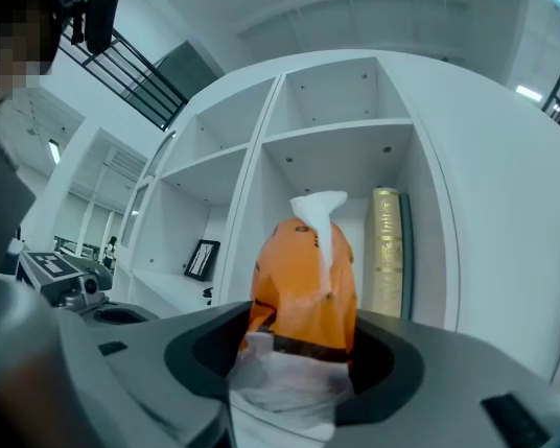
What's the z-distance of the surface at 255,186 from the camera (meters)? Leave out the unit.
0.265
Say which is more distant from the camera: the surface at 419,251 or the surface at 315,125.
surface at 315,125
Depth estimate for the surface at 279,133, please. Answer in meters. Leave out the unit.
0.332
